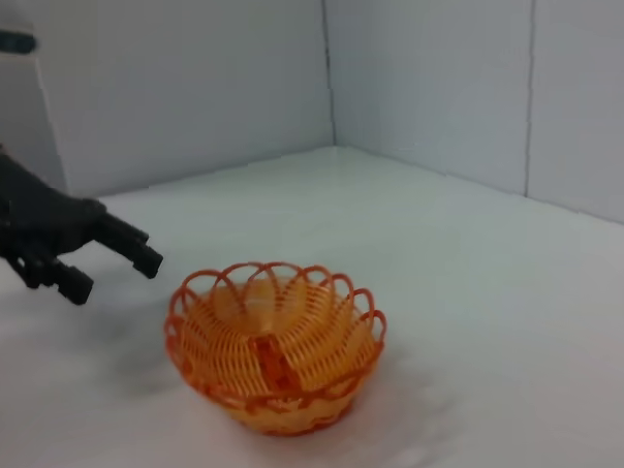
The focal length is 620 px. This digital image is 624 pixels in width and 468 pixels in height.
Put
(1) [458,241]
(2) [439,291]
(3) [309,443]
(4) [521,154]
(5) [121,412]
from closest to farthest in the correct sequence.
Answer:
1. (3) [309,443]
2. (5) [121,412]
3. (2) [439,291]
4. (1) [458,241]
5. (4) [521,154]

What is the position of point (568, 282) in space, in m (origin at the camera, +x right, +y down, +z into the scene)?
(0.192, 0.036, 0.468)

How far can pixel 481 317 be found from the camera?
43.4 cm

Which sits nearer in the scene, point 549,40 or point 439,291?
point 439,291

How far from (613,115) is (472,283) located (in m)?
0.201

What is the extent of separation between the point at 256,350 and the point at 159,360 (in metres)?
0.071

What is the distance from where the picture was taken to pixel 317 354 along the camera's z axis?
39.8cm

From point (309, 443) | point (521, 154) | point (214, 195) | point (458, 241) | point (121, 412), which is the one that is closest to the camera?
point (309, 443)

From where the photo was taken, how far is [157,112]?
2.780 ft

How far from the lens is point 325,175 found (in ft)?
2.693

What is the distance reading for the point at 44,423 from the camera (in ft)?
1.246

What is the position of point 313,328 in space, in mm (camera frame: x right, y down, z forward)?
(1, 64, 423)

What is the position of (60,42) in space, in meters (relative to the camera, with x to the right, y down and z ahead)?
(-0.307, -0.234, 0.779)

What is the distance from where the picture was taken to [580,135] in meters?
0.573

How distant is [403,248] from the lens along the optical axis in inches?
22.22

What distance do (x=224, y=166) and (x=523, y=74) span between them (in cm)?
44.9

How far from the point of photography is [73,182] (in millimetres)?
835

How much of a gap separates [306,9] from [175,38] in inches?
7.54

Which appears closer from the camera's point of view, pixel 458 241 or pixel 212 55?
pixel 458 241

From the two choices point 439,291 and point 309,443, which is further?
point 439,291

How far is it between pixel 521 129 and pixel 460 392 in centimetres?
36.0

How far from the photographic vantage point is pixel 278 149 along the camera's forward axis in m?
0.937

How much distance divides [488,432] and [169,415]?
0.181 meters
